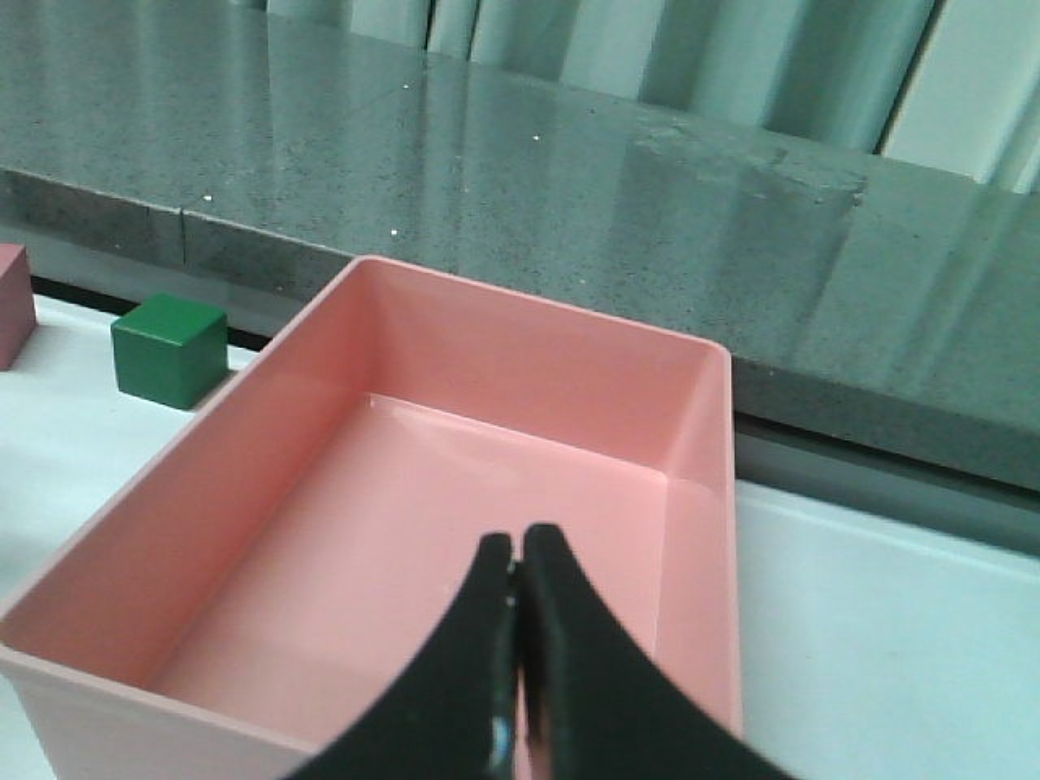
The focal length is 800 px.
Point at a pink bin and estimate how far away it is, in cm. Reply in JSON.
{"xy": [221, 621], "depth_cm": 37.9}
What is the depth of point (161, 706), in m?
0.24
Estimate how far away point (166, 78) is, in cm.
75.2
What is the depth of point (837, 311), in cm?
59.0
